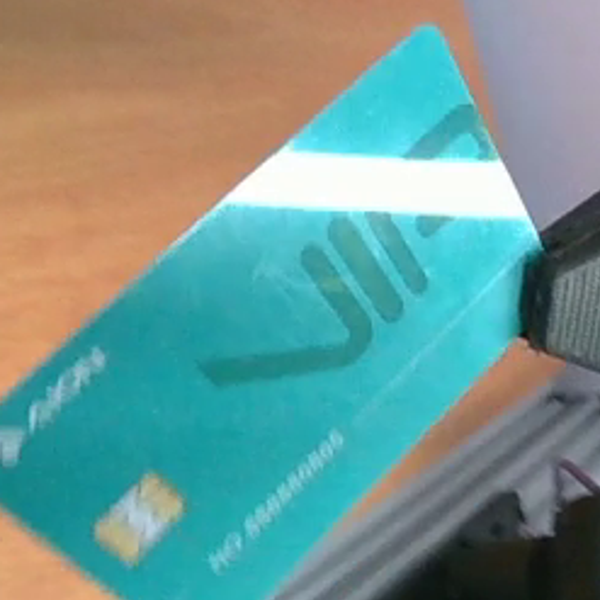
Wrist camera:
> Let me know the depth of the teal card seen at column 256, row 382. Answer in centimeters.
12.9
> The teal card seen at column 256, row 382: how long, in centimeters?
8.1
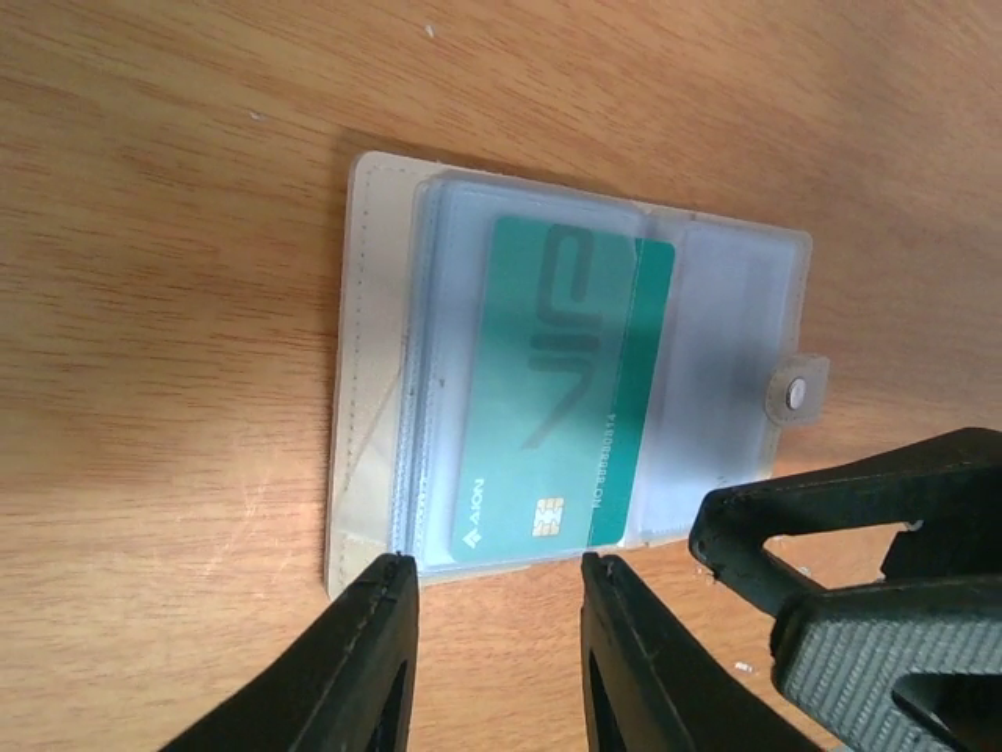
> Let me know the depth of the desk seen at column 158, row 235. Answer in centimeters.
11.7
